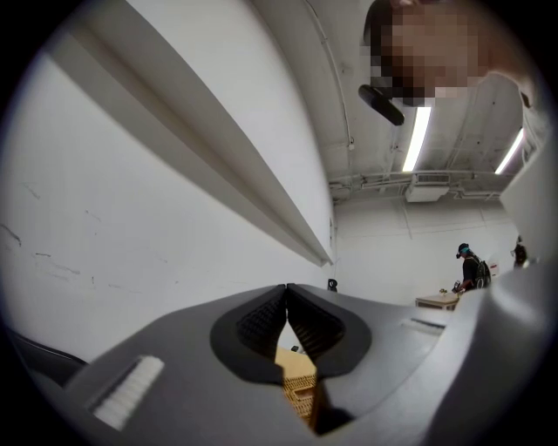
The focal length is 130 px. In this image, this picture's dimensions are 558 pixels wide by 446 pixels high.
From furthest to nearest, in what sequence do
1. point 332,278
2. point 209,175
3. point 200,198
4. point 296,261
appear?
point 332,278 > point 296,261 > point 209,175 > point 200,198

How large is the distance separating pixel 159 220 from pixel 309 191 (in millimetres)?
973

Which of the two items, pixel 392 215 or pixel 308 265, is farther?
pixel 392 215

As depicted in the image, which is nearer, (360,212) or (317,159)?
(317,159)

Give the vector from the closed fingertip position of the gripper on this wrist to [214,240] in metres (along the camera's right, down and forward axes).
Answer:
(-0.250, 0.015, 0.325)

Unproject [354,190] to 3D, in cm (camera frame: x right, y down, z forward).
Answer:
(172.2, -75.0, 284.2)

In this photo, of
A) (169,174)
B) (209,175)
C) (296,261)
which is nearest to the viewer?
(169,174)

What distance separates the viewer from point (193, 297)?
0.328m

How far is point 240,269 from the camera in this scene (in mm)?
536

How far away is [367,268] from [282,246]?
256.5 cm

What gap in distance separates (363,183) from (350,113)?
4.245 feet

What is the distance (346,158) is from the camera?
6.745 ft

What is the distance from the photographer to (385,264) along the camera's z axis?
2.352 m

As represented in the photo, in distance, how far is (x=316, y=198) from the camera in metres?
1.323

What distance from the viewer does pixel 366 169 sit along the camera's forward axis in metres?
2.391

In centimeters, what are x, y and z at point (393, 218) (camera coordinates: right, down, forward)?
(271.1, -8.7, 261.9)

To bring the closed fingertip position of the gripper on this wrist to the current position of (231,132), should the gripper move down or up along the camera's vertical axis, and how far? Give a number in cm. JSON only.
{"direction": "up", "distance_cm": 33.6}

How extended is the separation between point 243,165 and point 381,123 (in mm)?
2394

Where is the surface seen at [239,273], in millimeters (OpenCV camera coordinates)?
(-183, 226, 528)

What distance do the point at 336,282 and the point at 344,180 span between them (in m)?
2.137

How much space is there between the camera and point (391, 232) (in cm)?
253.5

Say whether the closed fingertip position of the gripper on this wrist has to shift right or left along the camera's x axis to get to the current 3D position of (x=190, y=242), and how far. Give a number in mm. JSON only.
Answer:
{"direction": "left", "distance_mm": 289}

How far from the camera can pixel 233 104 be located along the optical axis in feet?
0.994

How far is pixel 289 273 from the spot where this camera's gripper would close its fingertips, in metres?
0.970

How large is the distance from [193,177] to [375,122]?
252.8 cm

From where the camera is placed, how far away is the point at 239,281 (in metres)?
0.522

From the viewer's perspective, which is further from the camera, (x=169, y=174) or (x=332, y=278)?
(x=332, y=278)
